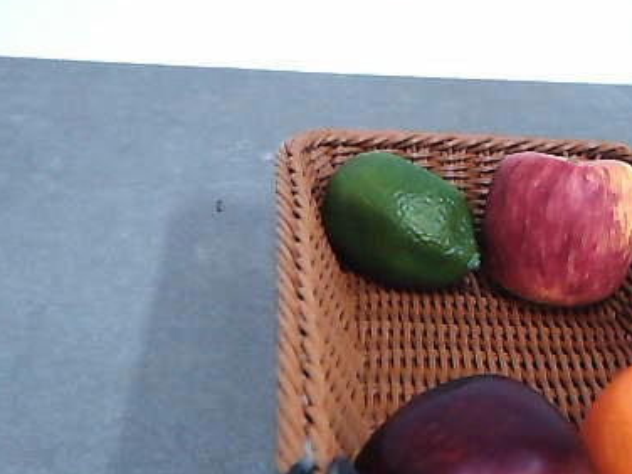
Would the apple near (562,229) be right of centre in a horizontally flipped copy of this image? no
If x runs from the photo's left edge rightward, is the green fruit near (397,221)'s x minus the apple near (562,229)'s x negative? yes
